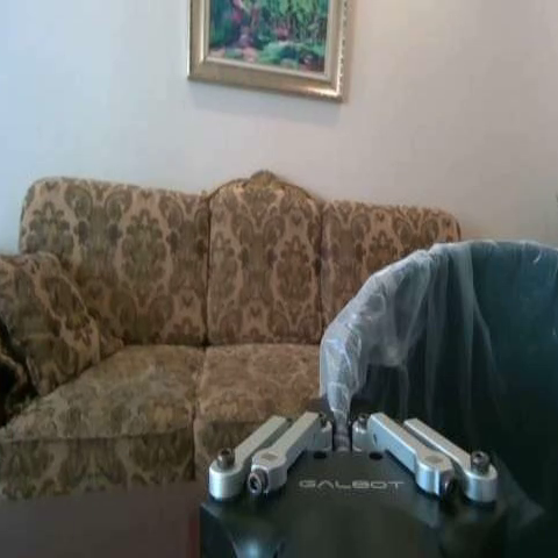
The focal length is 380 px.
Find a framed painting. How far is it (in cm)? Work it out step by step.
Position in the image: (274, 45)
Edge pixels: (190, 43), (344, 50)
Span in pixels = sqrt((344 - 190)^2 + (50 - 43)^2) = 154 px
True span: about 80.1 cm
Depth = focal length * true span / span in pixels = 380 * 80.1 / 154 = 197.6 cm
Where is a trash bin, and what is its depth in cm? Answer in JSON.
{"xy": [520, 348], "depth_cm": 30.4}
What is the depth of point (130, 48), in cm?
184.5
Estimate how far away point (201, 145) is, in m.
1.97
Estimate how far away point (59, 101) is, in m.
1.80
